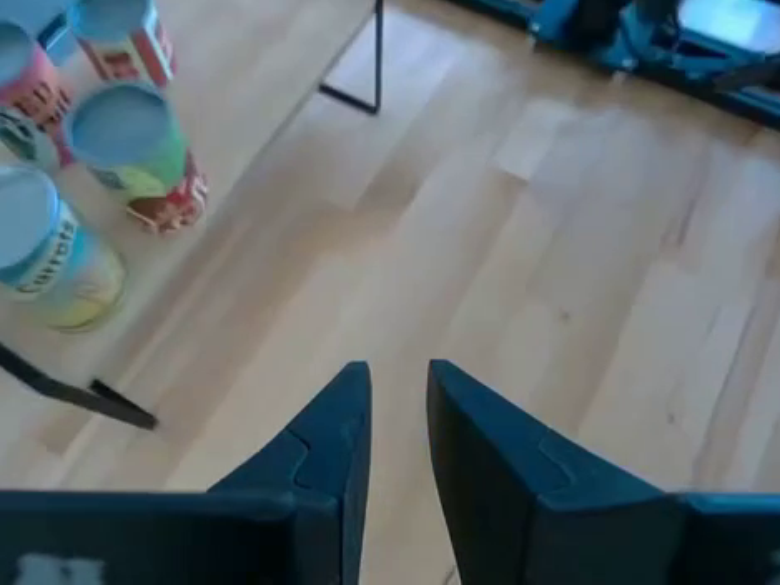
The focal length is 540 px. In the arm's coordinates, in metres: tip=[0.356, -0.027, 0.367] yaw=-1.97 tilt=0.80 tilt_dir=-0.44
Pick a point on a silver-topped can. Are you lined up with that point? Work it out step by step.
Silver-topped can: pixel (9, 235)
Where the gripper would land if lowered vertically: (338, 509)
Error right in the picture ≈ -0.181 m
Error up in the picture ≈ 0.118 m
Picture right, in the arm's axes = (cos(yaw), sin(yaw)) = (cos(-1.97), sin(-1.97)) = (-0.389, -0.921)
Picture up, in the arm's axes = (-sin(yaw), cos(yaw)) = (0.921, -0.389)
Move = error right × picture right + error up × picture up = -0.181 × (-0.389, -0.921) + 0.118 × (0.921, -0.389) = (0.179, 0.121) m
Target = tip + move = (0.356, -0.027) + (0.179, 0.121) = (0.535, 0.094) m
Distance to move = √(0.179² + 0.121²) = 0.216 m
Lined up (within 0.02 m)? 0.216 ≥ 0.02, so no
